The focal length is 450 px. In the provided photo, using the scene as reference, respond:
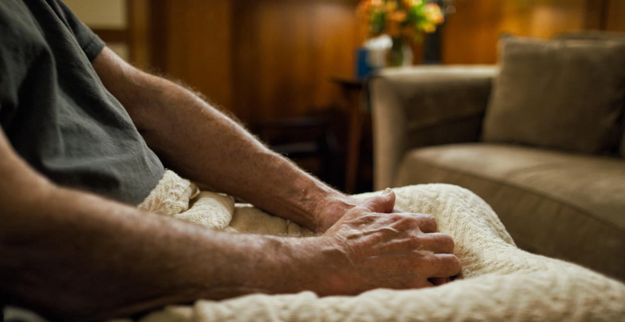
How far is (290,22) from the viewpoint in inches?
114

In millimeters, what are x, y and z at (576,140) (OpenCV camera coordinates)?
(942, -72, 1610)

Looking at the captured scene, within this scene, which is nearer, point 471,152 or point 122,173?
point 122,173

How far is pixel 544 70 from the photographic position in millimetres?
1699

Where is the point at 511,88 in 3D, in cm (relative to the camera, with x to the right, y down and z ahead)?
(78, -28, 177)

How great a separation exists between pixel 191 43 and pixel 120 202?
2.32m

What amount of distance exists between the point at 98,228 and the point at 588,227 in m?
1.21

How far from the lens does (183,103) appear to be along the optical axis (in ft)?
2.66

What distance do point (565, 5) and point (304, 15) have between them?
1531 mm

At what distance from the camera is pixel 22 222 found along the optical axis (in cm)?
37

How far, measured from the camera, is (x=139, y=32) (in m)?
2.39

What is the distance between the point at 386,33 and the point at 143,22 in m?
1.35

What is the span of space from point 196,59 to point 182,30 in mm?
173

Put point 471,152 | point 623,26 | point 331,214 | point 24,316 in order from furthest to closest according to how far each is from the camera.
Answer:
point 623,26 > point 471,152 > point 331,214 > point 24,316

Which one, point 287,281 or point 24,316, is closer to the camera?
point 24,316

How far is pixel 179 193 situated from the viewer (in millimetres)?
640

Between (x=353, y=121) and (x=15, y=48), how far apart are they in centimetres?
205

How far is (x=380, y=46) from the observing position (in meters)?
2.59

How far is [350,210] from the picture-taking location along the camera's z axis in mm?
639

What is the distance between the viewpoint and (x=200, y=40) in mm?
2621

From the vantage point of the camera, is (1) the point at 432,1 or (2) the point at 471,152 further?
(1) the point at 432,1

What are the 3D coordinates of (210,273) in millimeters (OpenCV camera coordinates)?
(-99, 109, 438)

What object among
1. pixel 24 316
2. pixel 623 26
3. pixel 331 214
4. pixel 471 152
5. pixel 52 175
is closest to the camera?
pixel 24 316
